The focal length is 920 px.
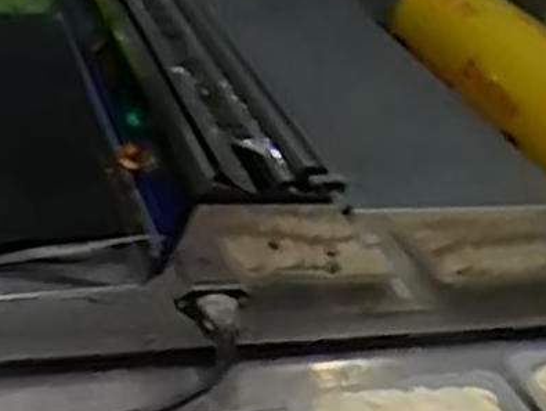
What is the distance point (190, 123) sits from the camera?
1.933 ft

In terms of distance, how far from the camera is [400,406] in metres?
0.535

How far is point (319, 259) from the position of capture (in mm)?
666

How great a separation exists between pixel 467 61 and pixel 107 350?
486 mm

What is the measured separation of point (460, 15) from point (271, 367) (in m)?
0.446

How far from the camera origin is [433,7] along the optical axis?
0.933m

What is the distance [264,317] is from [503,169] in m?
0.301

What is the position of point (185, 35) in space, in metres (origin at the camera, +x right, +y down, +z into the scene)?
(-0.064, -0.124, 0.697)

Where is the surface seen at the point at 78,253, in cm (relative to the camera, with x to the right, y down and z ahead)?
(-11.5, 2.9, 54.4)

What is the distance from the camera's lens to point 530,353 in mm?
625

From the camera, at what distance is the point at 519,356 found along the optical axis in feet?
2.025

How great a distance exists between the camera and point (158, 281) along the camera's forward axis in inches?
21.37

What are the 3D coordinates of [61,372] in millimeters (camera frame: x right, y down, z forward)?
(-127, 100, 546)

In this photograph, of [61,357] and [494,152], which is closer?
[61,357]

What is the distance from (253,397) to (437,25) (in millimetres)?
482

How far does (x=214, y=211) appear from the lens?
528mm

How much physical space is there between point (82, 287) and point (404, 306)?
0.820ft

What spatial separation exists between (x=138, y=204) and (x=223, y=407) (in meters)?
0.170

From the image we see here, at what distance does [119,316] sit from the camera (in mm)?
543
